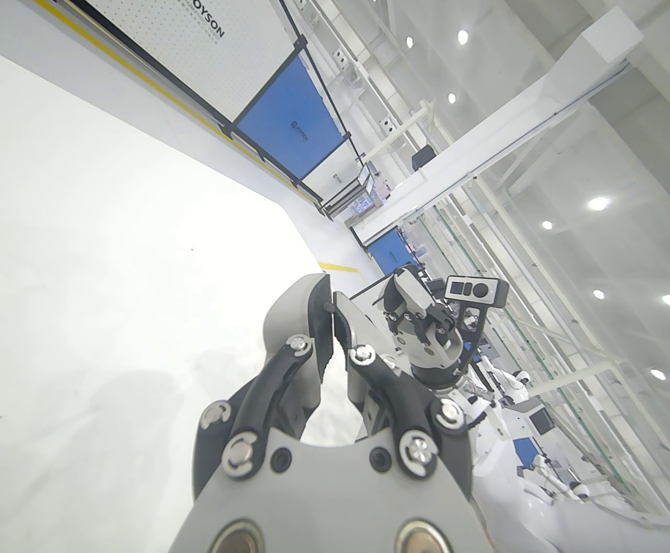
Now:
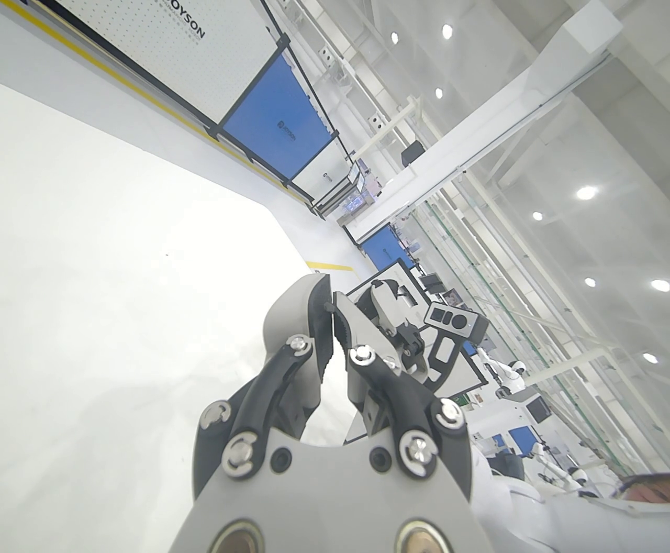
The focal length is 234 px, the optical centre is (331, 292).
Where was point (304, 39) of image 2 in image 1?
[319, 41]
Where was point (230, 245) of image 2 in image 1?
[246, 241]
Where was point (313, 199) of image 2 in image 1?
[322, 199]
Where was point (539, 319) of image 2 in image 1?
[545, 330]
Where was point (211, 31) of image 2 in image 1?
[230, 31]
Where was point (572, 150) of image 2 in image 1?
[586, 159]
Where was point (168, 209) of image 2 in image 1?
[191, 203]
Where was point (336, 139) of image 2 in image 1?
[347, 141]
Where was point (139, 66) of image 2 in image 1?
[158, 62]
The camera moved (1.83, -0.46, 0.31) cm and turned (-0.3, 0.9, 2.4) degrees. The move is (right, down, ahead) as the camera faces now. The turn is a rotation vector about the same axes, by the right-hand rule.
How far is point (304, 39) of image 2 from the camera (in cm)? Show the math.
Same point in image 1: (319, 41)
Lens distortion: small
Without the rotation = (319, 41) rotated by (0.3, -0.9, -2.4) degrees = (305, 39)
Shift in x = 305 - 304 = 1 px, too small to triangulate
Depth by eye ≈ 470.7 cm
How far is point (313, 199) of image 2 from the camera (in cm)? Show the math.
Same point in image 1: (322, 199)
Lens distortion: small
Without the rotation = (322, 199) rotated by (0.3, -0.9, -2.4) degrees = (314, 198)
Shift in x = 314 - 313 = 1 px, too small to triangulate
Depth by eye ≈ 376.0 cm
